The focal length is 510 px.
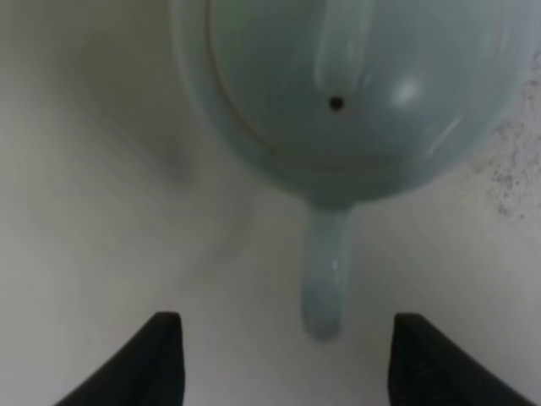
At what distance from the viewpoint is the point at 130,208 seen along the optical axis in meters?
0.185

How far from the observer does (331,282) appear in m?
0.183

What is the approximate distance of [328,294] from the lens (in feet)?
0.607

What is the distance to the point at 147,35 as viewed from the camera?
0.163m

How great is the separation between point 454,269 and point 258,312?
7.2 cm

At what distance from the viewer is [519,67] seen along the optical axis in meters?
0.149

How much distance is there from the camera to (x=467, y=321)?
18.2 centimetres

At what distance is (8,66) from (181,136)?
62mm

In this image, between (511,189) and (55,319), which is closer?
(511,189)

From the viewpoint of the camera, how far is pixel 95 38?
166mm

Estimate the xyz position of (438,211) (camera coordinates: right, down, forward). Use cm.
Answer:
(5.4, 0.2, 17.0)

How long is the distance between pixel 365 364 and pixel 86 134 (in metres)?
0.131

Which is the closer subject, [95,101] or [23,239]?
[95,101]

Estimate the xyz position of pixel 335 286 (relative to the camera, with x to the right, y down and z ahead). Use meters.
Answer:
(0.022, 0.029, 0.184)

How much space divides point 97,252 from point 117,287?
15 millimetres

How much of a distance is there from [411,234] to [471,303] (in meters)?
0.033

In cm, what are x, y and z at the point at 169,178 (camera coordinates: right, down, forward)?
(-3.7, -1.0, 17.9)

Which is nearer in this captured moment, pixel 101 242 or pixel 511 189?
pixel 511 189

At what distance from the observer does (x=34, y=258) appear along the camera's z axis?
0.649 ft

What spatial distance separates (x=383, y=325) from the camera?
0.187m

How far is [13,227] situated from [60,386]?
7.3 cm
